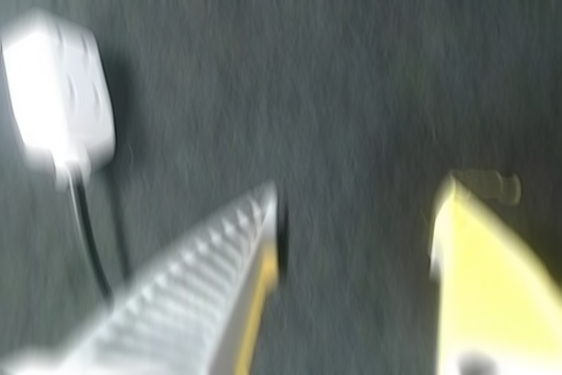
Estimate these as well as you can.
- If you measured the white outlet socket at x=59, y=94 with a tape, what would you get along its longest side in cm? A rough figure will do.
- I make the white outlet socket at x=59, y=94 about 6 centimetres.
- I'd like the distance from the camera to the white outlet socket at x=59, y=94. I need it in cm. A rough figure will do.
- 19 centimetres.
